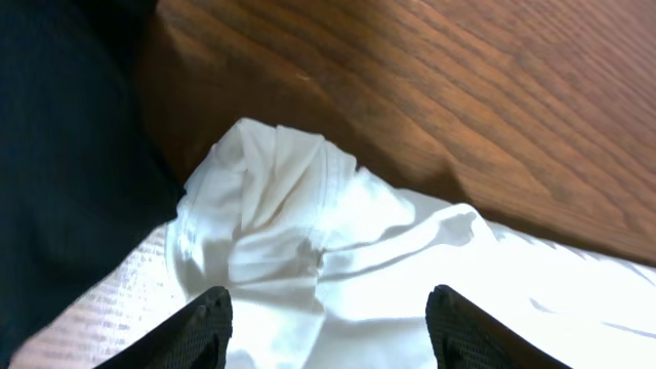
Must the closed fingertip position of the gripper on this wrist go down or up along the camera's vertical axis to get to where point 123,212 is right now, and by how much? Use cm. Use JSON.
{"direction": "up", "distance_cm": 2.5}

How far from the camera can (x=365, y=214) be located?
0.17 meters

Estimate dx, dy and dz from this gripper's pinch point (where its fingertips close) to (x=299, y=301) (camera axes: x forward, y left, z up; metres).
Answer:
(0.080, 0.015, -0.028)

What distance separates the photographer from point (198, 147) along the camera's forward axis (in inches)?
5.96

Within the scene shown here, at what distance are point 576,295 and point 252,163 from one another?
24.8 centimetres

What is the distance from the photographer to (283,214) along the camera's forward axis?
163 mm

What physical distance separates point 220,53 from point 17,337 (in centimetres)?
12.2

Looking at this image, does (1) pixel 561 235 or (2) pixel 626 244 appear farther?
(2) pixel 626 244

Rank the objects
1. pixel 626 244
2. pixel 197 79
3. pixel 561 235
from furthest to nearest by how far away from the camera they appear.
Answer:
pixel 626 244
pixel 561 235
pixel 197 79

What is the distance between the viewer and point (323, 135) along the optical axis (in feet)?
0.56

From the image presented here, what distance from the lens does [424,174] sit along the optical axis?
0.627ft

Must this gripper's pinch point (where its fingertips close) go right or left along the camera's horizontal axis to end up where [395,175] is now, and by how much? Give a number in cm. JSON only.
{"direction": "right", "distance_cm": 3.7}

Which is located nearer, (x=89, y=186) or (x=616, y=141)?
(x=89, y=186)

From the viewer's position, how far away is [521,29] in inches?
7.80

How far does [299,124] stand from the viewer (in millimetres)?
164

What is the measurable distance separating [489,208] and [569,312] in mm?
114

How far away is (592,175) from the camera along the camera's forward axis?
0.23m

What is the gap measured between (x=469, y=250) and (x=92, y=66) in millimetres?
199

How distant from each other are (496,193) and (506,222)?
0.02m

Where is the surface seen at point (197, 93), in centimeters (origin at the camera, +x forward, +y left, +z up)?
(14.8, 5.9, 4.1)

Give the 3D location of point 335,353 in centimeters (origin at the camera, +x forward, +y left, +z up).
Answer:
(18.9, -0.3, -9.6)

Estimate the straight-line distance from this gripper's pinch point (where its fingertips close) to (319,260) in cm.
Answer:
8.0

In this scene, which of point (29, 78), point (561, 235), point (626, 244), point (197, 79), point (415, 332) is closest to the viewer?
point (29, 78)

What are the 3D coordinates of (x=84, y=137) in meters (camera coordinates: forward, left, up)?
(0.092, 0.068, 0.013)

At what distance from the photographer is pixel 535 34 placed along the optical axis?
0.20 metres

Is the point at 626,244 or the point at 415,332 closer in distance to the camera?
the point at 415,332

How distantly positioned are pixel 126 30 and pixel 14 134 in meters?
0.07
